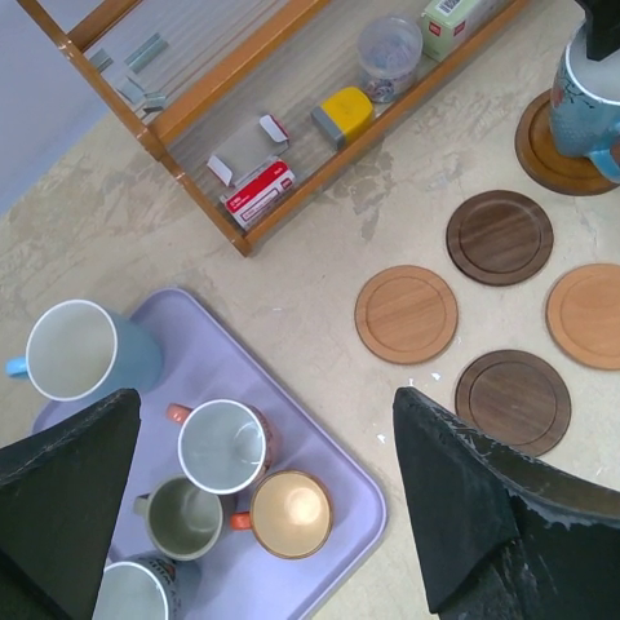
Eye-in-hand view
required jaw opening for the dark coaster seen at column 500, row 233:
8.8 cm
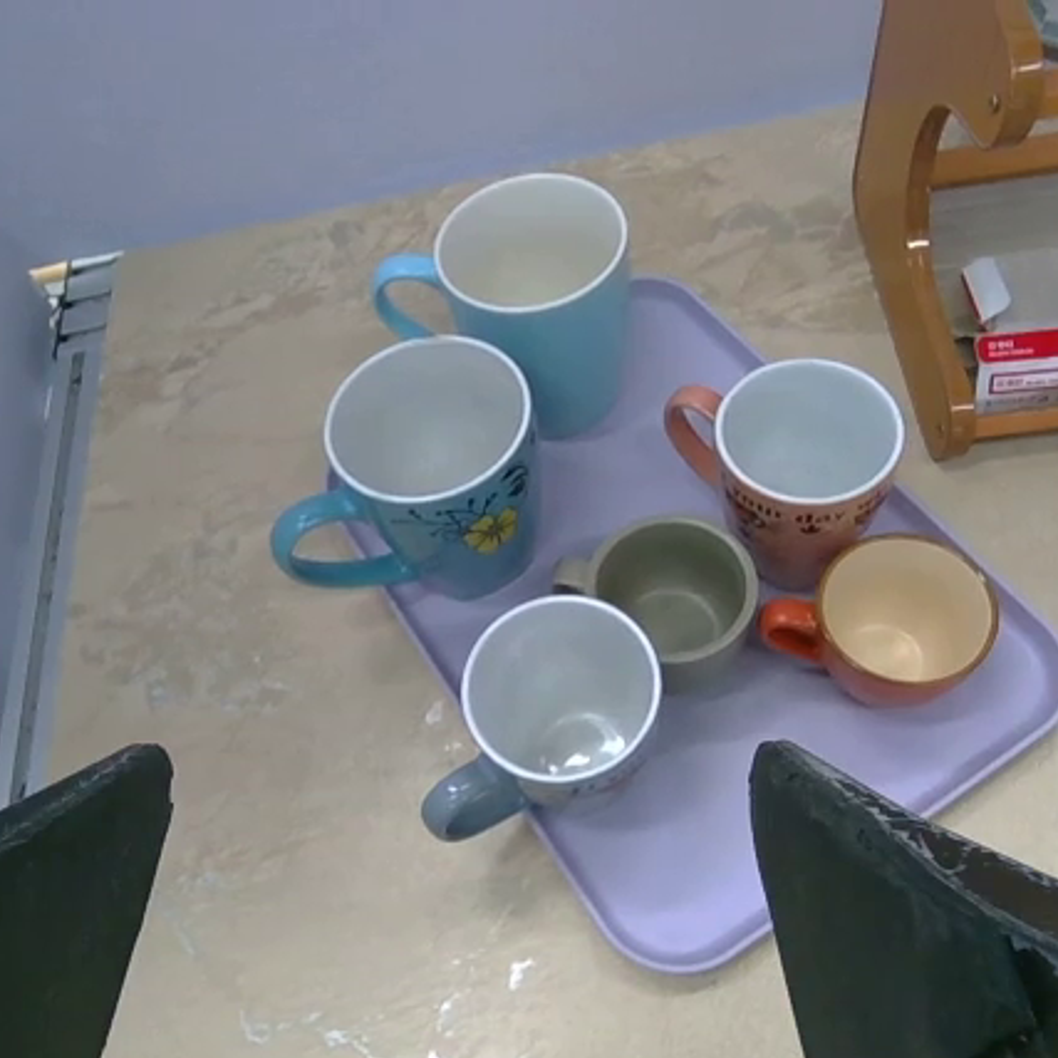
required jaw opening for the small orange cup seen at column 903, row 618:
6.9 cm
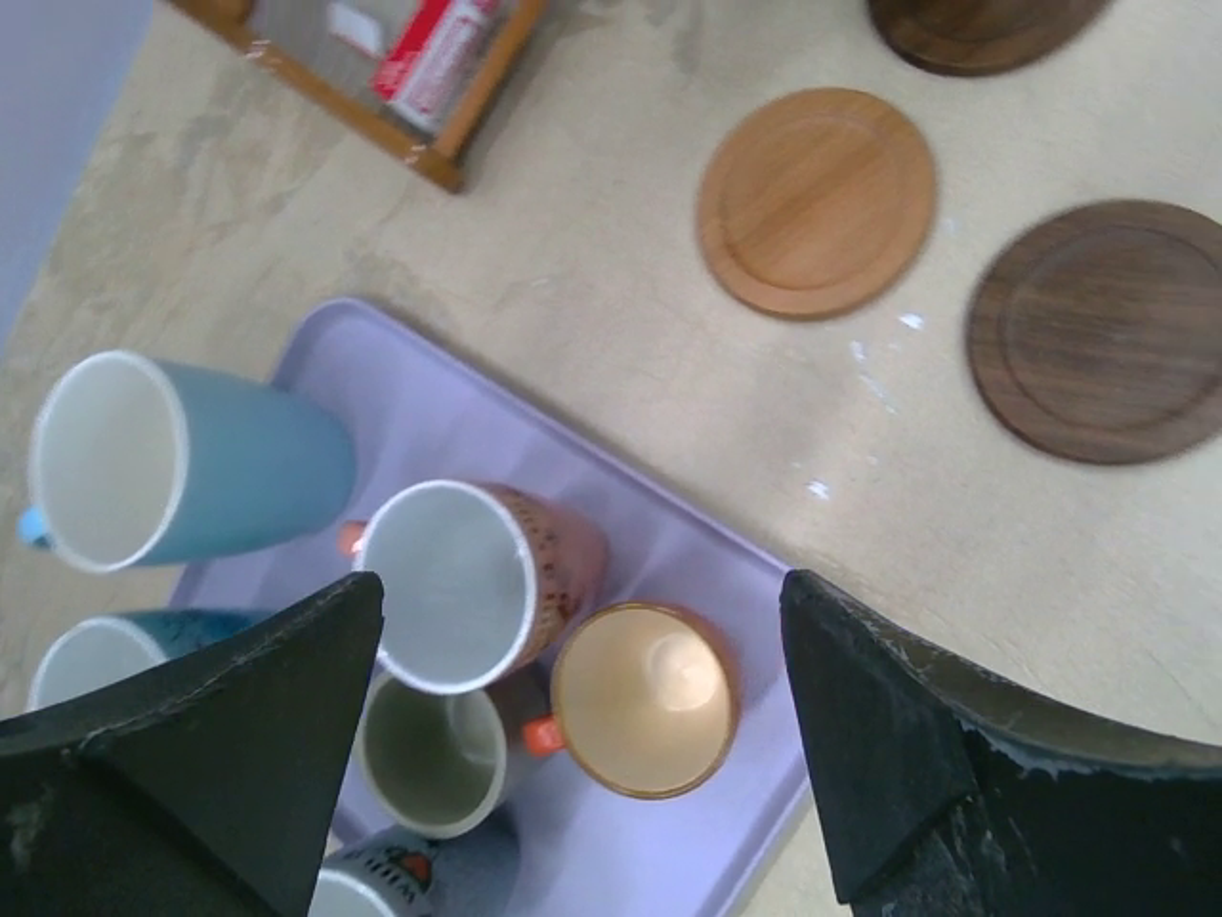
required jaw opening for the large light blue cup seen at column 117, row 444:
7.5 cm
